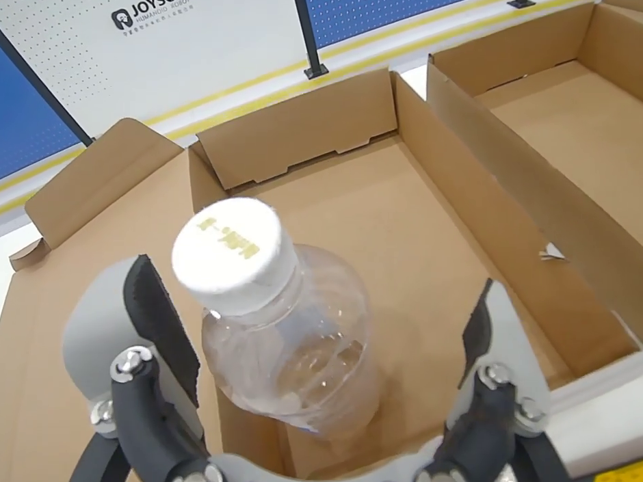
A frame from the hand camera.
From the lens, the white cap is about 7.9 cm away.
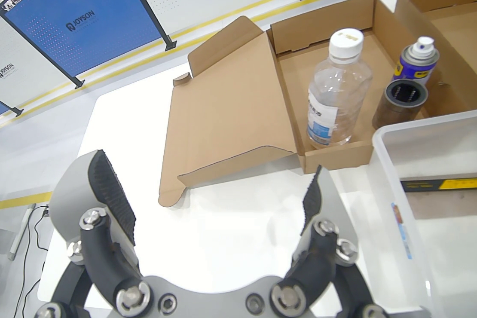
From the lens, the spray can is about 25.1 cm away.
